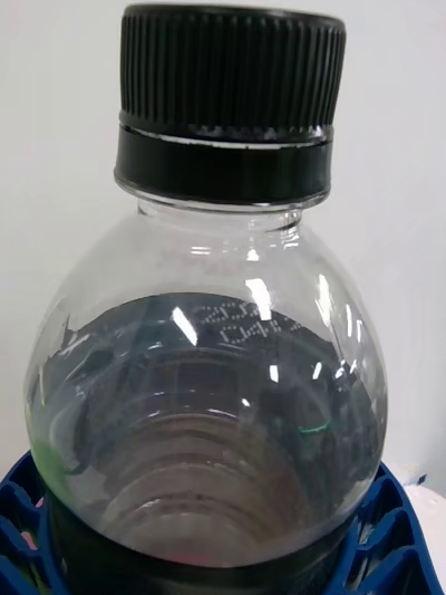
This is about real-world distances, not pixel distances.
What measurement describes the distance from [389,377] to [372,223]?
10.26 inches

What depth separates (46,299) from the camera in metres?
0.300

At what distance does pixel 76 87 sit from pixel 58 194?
0.069 meters

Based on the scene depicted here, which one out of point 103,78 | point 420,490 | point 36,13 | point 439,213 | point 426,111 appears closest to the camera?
point 36,13

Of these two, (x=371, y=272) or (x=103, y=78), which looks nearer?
(x=103, y=78)

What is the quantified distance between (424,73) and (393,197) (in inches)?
5.13

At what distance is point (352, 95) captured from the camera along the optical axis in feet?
1.385

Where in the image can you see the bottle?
(212, 352)

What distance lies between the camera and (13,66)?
0.247 m

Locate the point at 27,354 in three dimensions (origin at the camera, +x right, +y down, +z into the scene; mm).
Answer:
(-139, 40, 304)

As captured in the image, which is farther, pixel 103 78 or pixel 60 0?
pixel 103 78

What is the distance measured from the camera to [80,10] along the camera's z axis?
25.5 centimetres

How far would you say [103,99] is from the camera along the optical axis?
0.284m

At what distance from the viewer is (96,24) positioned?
26.3cm

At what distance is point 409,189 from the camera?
52.6 cm

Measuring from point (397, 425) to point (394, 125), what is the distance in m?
0.477

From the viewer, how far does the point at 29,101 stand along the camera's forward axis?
259mm

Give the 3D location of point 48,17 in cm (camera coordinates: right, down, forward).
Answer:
(-10.2, -16.4, 24.7)
